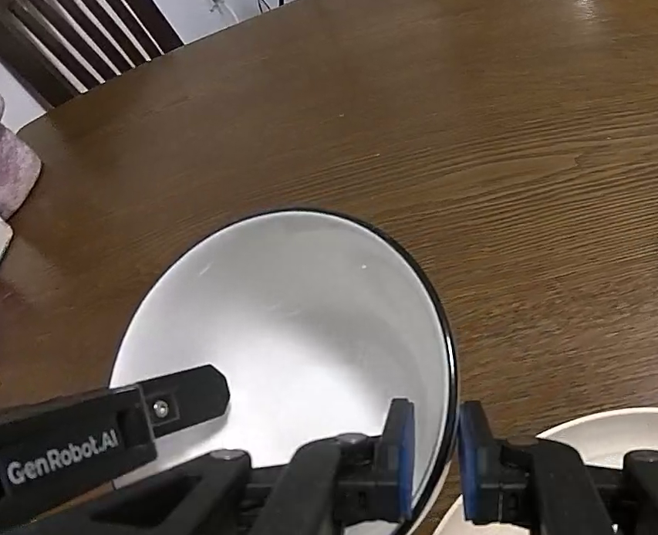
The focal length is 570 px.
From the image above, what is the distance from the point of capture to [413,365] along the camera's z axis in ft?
0.525

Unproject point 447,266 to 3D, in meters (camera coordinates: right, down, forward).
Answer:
(0.074, 0.000, 0.355)

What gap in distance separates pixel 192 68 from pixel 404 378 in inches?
22.63

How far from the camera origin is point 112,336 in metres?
0.445

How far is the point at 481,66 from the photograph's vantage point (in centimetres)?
44.9

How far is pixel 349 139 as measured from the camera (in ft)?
1.500

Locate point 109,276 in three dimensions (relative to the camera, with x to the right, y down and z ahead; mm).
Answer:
(-198, 7, 488)

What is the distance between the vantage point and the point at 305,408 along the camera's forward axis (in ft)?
0.606

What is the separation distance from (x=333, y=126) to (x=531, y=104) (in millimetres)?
164

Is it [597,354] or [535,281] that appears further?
[535,281]

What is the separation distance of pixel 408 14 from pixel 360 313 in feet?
1.488

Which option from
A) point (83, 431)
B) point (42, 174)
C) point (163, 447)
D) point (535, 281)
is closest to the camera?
point (83, 431)

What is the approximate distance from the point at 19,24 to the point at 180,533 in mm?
991

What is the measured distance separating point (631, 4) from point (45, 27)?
0.901 m

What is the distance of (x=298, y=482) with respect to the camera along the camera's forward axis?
0.270 feet

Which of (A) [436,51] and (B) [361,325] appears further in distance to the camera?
(A) [436,51]

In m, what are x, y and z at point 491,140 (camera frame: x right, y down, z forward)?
(0.116, -0.093, 0.398)

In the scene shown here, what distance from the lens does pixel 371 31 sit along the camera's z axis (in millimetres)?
539

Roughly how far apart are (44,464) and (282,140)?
0.410 m

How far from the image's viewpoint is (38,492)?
0.350 feet

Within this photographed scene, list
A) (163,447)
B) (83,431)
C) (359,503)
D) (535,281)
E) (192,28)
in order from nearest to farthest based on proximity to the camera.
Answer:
(359,503) < (83,431) < (163,447) < (535,281) < (192,28)

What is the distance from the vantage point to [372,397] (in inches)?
6.91

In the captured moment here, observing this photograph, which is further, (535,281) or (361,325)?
(535,281)
